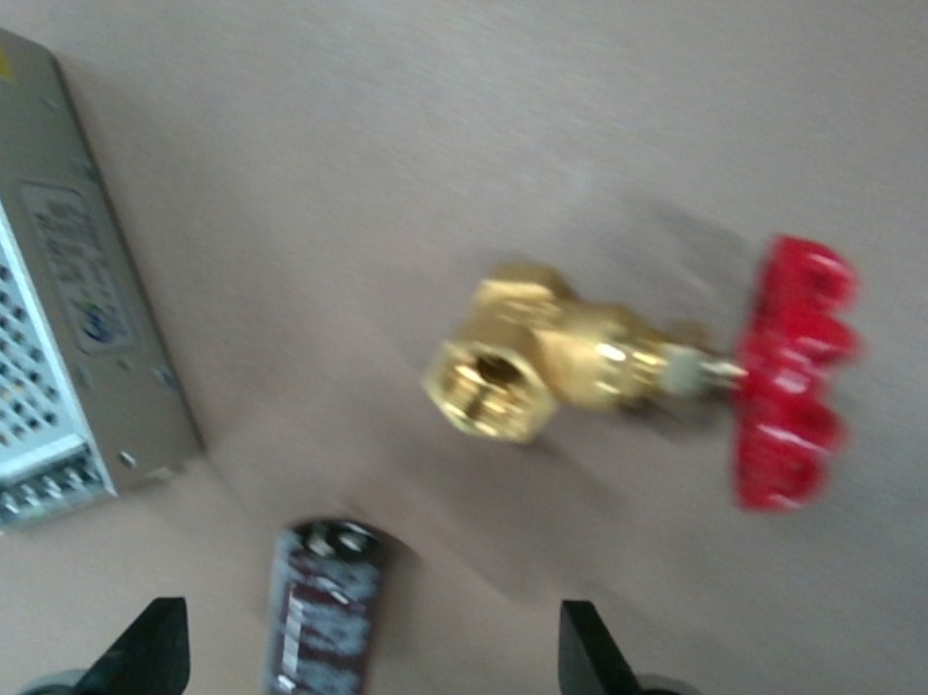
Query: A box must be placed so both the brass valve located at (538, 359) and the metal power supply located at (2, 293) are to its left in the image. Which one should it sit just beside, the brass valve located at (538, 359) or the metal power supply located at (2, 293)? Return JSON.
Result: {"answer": "the brass valve"}
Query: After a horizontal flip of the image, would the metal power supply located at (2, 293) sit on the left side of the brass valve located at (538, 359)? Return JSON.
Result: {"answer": "no"}
